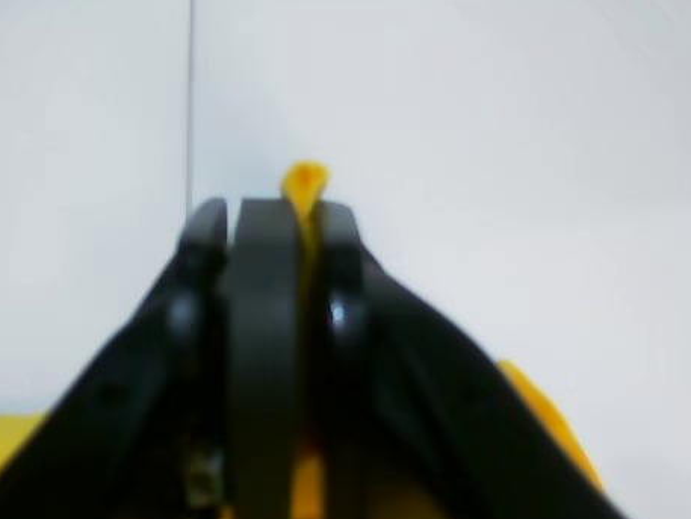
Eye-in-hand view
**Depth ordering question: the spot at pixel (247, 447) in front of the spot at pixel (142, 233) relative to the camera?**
yes

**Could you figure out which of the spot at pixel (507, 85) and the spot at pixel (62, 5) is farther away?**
the spot at pixel (62, 5)

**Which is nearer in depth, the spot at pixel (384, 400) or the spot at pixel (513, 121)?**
the spot at pixel (384, 400)

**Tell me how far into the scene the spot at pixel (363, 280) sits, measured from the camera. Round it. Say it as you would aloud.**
ten centimetres

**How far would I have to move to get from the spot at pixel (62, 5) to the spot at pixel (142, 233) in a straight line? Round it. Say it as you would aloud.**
twelve centimetres

